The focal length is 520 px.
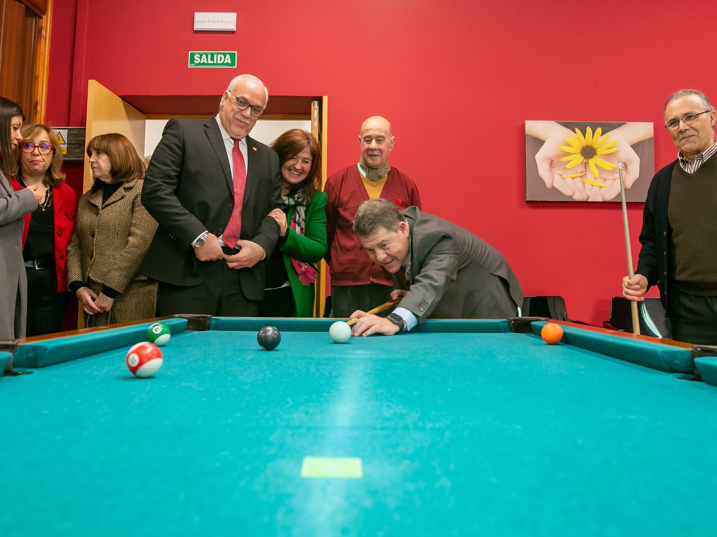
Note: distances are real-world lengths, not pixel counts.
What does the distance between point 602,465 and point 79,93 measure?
4.19 meters

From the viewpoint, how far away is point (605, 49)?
3783 mm

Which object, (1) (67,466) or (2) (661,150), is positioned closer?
(1) (67,466)

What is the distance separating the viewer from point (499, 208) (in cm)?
377

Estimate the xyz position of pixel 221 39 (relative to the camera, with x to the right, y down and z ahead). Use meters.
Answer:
(-1.00, -1.68, 3.82)

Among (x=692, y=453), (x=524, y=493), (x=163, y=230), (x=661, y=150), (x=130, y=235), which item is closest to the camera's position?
(x=524, y=493)

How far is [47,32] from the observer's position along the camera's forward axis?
12.3 ft

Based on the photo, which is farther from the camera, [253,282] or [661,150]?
[661,150]

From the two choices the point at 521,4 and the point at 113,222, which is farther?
the point at 521,4

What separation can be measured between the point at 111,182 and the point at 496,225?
8.29ft

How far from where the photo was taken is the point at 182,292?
224 cm

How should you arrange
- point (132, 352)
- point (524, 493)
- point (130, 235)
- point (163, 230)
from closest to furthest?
point (524, 493) → point (132, 352) → point (163, 230) → point (130, 235)

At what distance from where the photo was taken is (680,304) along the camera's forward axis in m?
2.00

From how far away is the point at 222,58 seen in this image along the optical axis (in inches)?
150

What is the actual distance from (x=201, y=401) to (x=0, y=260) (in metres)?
1.78

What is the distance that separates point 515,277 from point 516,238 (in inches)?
57.8

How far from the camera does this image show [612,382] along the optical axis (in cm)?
103

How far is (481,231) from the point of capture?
3.77 metres

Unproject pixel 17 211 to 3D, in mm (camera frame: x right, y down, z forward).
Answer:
(-1398, -233, 2165)

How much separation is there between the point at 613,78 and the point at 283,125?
263 centimetres

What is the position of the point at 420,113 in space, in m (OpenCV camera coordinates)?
(0.46, -1.14, 3.79)

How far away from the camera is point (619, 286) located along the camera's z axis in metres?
3.75

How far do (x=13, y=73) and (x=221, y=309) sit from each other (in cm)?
252
